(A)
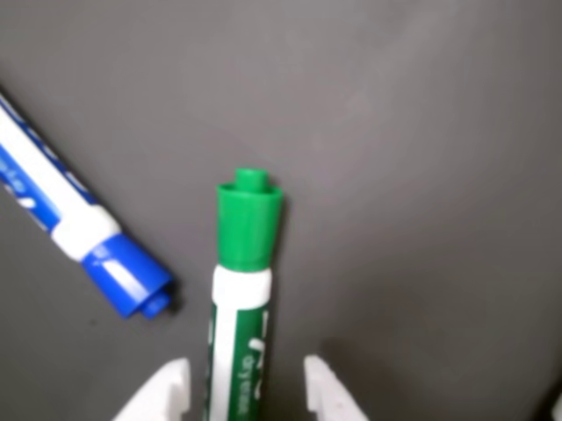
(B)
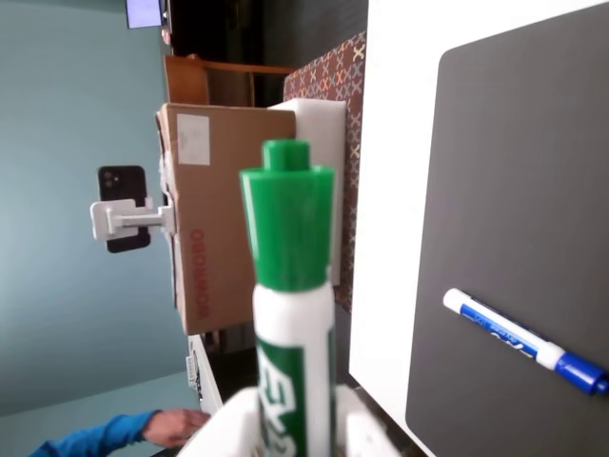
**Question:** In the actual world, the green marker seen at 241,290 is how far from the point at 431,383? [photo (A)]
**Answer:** 6.8 centimetres

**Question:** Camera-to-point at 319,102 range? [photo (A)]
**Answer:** 9.0 centimetres

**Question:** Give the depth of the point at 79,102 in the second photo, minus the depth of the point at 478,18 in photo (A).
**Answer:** 261.4 centimetres

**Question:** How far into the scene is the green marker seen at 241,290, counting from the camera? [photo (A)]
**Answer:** 8.9 centimetres

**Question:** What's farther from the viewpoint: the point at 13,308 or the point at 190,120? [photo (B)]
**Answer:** the point at 13,308

